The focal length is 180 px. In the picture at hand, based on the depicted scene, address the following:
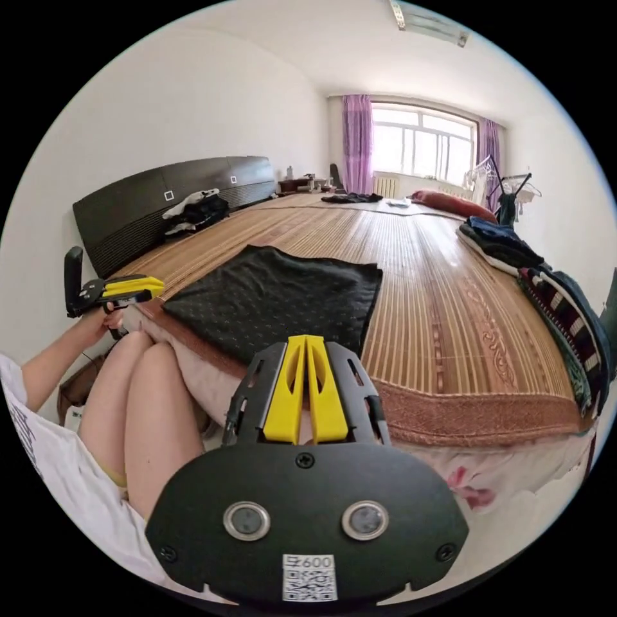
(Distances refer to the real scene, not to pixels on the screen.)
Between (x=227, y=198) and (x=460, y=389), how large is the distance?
7.167 feet

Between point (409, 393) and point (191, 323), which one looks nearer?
point (409, 393)

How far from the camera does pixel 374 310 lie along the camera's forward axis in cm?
31.7

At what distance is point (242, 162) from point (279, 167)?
863 mm

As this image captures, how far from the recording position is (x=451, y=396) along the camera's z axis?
171 mm

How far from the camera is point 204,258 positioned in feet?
2.01

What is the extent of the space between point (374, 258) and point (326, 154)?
4.67 meters

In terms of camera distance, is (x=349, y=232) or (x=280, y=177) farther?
(x=280, y=177)

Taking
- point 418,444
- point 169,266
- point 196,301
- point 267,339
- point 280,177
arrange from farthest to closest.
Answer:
point 280,177 > point 169,266 > point 196,301 > point 267,339 > point 418,444

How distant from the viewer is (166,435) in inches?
7.82

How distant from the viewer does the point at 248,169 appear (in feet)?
5.53

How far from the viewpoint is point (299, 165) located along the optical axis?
8.598 feet

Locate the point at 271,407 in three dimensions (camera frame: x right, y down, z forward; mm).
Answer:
(-13, 38, 67)

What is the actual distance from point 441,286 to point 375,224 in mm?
543

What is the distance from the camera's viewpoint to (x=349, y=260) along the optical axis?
19.31 inches

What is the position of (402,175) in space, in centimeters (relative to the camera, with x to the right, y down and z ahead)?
(228.6, -326.6, 313.2)

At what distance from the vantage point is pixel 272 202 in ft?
5.33

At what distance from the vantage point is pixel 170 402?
9.75 inches

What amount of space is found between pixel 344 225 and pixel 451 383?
74.4 centimetres

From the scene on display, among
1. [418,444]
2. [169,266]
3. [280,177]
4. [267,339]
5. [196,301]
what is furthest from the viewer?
[280,177]

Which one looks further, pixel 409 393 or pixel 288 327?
pixel 288 327

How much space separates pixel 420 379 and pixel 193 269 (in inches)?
26.98

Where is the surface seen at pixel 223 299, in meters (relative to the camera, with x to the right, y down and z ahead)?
(-0.177, -0.032, 0.369)
